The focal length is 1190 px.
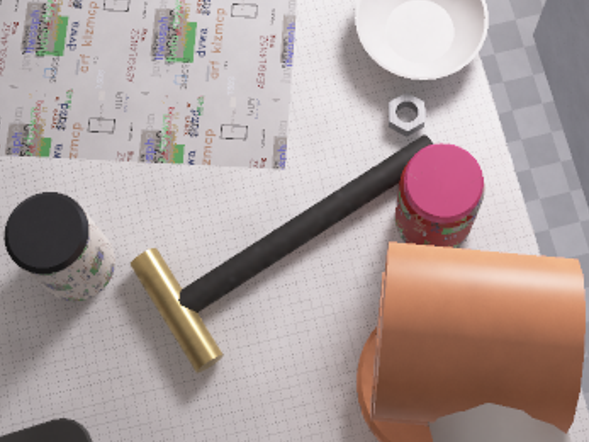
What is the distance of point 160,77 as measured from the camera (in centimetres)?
110.4

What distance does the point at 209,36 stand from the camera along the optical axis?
3.650 feet

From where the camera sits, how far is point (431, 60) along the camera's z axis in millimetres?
1094

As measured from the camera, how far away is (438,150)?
37.32 inches

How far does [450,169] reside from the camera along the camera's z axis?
94.4cm
